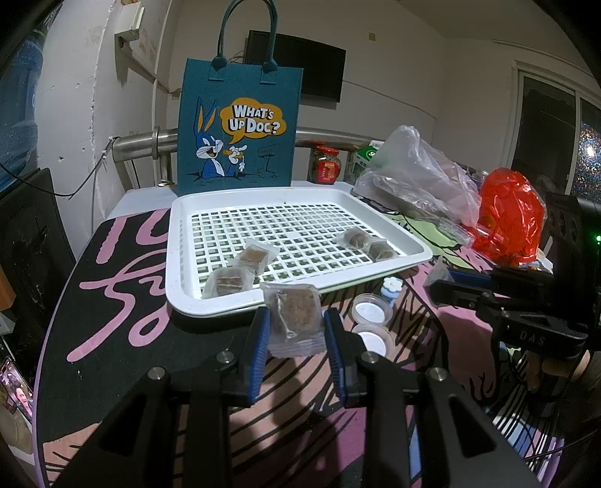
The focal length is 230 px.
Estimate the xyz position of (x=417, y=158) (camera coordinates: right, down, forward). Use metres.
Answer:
(0.255, -0.201, 0.412)

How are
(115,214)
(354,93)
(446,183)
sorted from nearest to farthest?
(115,214)
(446,183)
(354,93)

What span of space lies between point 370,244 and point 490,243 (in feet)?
1.048

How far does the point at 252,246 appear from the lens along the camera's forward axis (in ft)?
0.789

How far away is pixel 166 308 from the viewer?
0.188m

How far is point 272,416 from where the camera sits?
0.414 ft

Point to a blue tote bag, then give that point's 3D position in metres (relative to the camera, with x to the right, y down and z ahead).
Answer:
(240, 124), at (-0.119, -0.271, 0.419)

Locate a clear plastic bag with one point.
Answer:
(416, 176)

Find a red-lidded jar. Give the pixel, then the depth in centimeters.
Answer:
(325, 163), 57.5 centimeters

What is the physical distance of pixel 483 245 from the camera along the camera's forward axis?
0.372m

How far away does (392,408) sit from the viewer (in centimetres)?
5.1

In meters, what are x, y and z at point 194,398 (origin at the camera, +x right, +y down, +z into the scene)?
(-0.030, 0.043, 0.053)

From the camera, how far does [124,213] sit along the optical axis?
343 mm

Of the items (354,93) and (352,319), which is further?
(354,93)

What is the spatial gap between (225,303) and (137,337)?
91 mm

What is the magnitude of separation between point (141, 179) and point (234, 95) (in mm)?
474

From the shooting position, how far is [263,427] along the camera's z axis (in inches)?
4.64

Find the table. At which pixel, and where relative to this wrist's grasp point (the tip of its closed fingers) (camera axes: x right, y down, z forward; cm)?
(123,300), offset (-17.6, 1.2, 5.1)

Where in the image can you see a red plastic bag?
(508,217)

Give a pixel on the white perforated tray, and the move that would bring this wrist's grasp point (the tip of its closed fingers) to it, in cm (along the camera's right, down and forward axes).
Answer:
(176, 262), offset (-11.1, -2.6, 6.2)

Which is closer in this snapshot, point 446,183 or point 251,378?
point 251,378

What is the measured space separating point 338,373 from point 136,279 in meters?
0.236

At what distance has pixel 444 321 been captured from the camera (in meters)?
0.215
